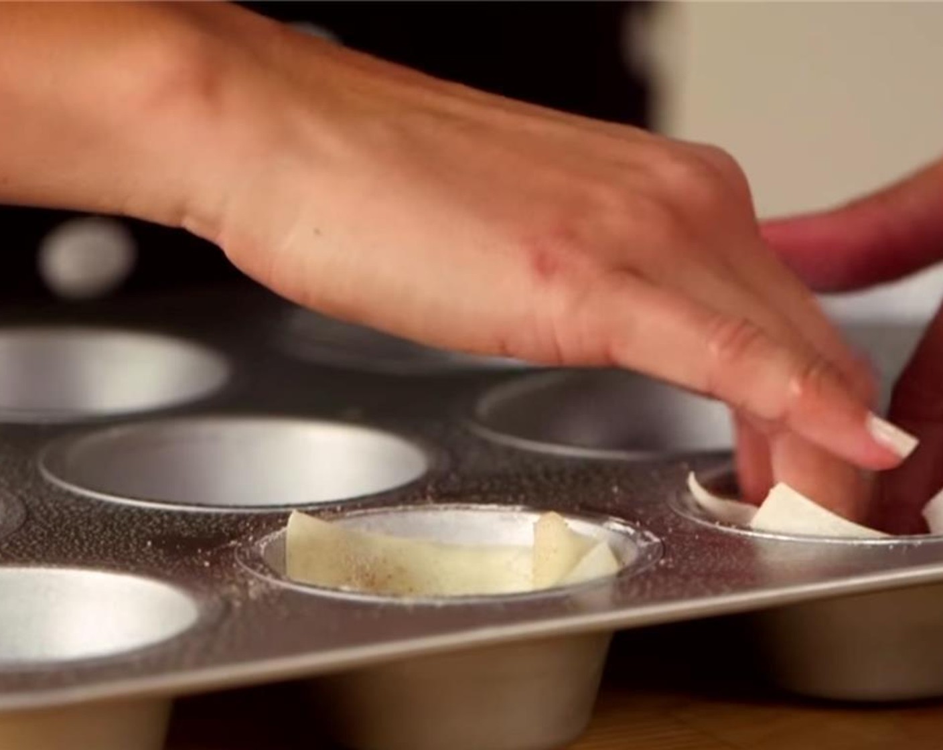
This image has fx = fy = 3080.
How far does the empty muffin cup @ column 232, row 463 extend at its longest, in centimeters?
around 7.7 cm

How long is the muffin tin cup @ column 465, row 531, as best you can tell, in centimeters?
close to 7.0 cm

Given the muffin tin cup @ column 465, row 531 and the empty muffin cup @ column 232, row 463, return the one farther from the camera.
The empty muffin cup is the farther one.

